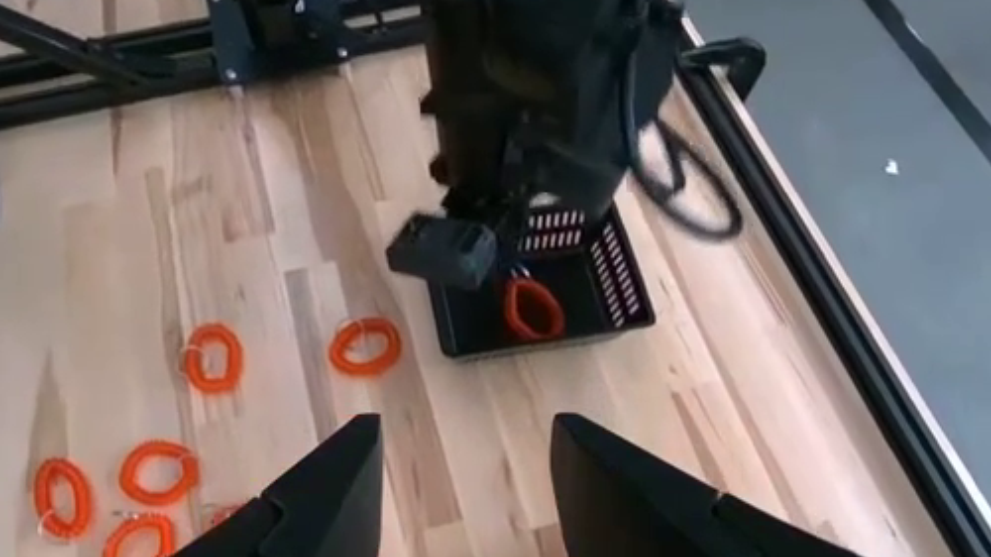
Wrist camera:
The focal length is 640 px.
Prompt: What forward distance along the gripper's axis separates the fingertips from the orange-red coiled spring keychain @ (x=155, y=448) in cm? Return JSON.
Response: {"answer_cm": 31.4}

Prompt: how much left or right till im lined up with the orange-red coiled spring keychain @ (x=155, y=448)
Use cm. Return JSON. Use signs: + is left.
Response: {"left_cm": 20.3}

